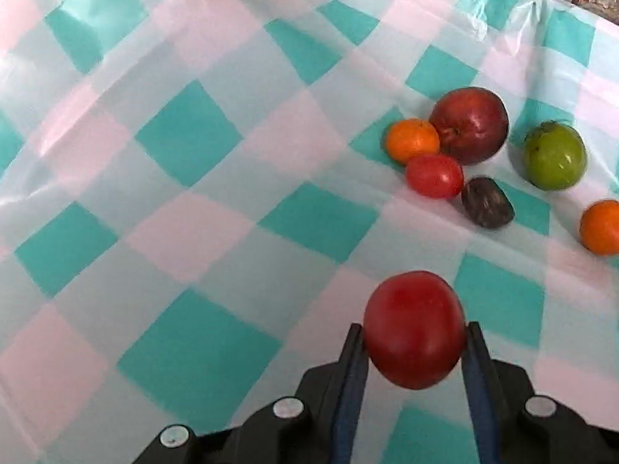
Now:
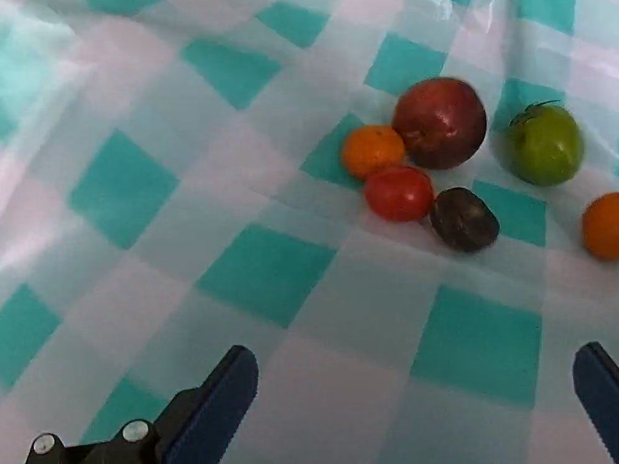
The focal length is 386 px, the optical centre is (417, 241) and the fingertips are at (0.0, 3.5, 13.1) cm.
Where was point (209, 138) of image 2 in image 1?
[274, 106]
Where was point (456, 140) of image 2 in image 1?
[483, 141]
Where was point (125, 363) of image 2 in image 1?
[184, 281]
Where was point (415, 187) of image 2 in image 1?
[449, 171]
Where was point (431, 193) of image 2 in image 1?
[462, 178]
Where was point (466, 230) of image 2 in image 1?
[490, 211]
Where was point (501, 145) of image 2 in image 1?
[516, 152]
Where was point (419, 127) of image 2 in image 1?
[453, 125]
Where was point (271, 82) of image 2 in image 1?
[330, 68]
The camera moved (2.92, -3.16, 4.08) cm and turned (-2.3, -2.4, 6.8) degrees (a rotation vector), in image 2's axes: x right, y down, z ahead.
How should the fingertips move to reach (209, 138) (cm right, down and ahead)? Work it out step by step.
Match in image 1: (274, 106)
Lens distortion: too large to triangulate
Estimated depth ≈ 21.5 cm
Right of the camera ≈ -13.3 cm
Down from the camera ≈ -6.6 cm
From the fingertips = (right, down, depth) - fingertips = (-13.3, -6.6, 21.5) - (0.0, 3.5, 13.1) = (-13.3, -10.1, 8.4) cm
Between the fingers? no
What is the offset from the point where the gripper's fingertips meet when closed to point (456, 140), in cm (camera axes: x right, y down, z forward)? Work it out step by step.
Match in image 1: (483, 141)
Lens distortion: small
With the camera's turn undone = (483, 141) rotated by (2.3, 2.4, -6.8) degrees = (487, 115)
Parallax in x = 487 - 456 = 31 px
Pixels from centre = 487 - 417 = 70 px
Depth = (focal length · move right - pixels from centre · move ahead) / parallax = (386 · 2.92 - 70 · 4.08) / 31 = (1127.12 - 285.6) / 31 = 841.52 / 31 = 27.1 cm
Right of the camera ≈ 2.8 cm
Down from the camera ≈ -7.3 cm
From the fingertips = (right, down, depth) - fingertips = (2.8, -7.3, 27.1) - (0.0, 3.5, 13.1) = (2.8, -10.8, 14.0) cm
Between the fingers? no
